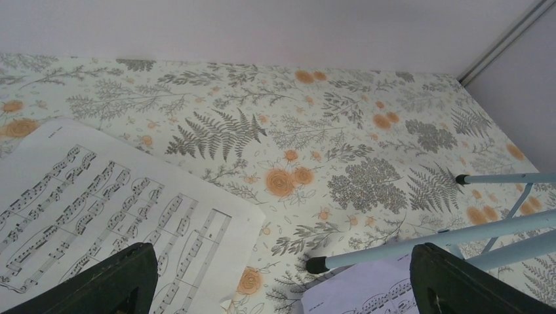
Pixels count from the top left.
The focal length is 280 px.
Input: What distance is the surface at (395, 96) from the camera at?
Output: about 64.2 cm
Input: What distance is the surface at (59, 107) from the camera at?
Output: about 37.5 cm
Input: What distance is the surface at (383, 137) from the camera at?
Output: about 54.4 cm
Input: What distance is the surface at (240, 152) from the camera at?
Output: about 42.4 cm
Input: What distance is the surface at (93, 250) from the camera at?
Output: about 29.2 cm
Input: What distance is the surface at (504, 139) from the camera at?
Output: about 68.0 cm
